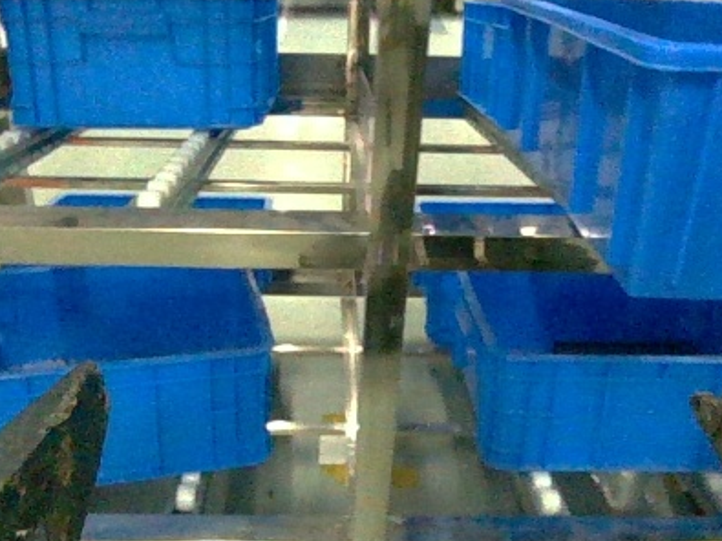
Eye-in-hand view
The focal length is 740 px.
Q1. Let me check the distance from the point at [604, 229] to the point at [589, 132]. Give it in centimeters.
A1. Around 9 cm.

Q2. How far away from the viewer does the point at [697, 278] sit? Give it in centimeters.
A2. Around 50 cm.

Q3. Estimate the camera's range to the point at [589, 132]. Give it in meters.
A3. Around 0.58 m.

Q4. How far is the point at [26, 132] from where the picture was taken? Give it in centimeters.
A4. Around 93 cm.

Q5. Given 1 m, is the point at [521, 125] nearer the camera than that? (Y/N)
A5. Y.

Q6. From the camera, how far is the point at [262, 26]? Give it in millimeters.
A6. Around 982 mm.

